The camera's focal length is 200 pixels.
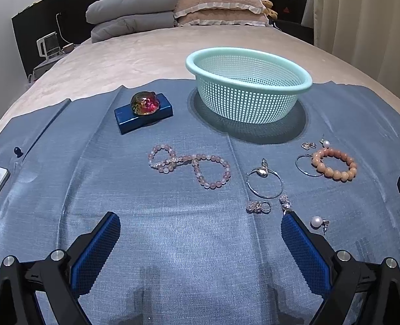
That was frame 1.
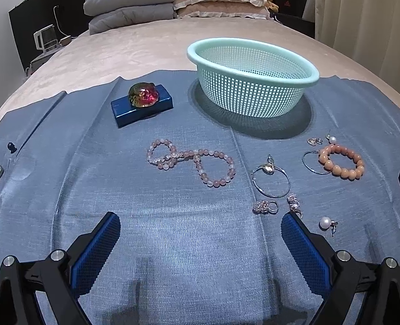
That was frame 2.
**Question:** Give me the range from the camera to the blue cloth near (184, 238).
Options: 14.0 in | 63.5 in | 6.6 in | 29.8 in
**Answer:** 6.6 in

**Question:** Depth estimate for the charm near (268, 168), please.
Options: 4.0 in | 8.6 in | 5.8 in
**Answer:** 8.6 in

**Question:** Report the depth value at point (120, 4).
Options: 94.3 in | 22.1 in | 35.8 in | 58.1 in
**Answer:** 35.8 in

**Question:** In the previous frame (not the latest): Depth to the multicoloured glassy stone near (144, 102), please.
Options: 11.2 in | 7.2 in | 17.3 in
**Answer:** 11.2 in

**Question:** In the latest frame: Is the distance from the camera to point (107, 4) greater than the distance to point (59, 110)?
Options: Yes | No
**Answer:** Yes

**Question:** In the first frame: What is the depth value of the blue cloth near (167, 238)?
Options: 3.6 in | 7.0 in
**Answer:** 7.0 in

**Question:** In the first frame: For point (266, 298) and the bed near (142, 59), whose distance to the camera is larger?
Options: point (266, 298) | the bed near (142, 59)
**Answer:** the bed near (142, 59)

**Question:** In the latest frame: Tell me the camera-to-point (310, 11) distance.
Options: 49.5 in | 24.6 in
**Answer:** 49.5 in

